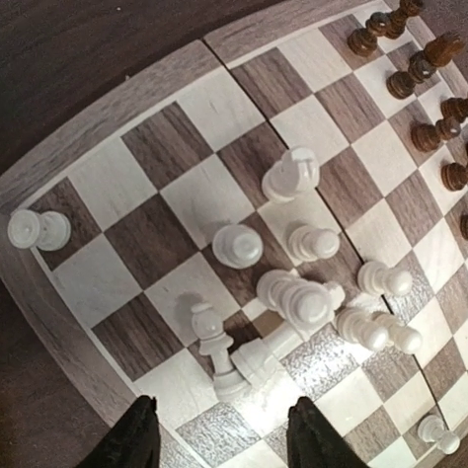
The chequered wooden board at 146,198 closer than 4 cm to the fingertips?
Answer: No.
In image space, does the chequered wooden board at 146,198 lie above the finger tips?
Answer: Yes.
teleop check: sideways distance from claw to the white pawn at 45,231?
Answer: Maybe 66 mm left.
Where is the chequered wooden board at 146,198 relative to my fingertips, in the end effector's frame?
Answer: Move 33 mm left, 46 mm up and 70 mm forward.
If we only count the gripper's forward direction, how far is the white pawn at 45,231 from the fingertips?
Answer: It's 40 mm.
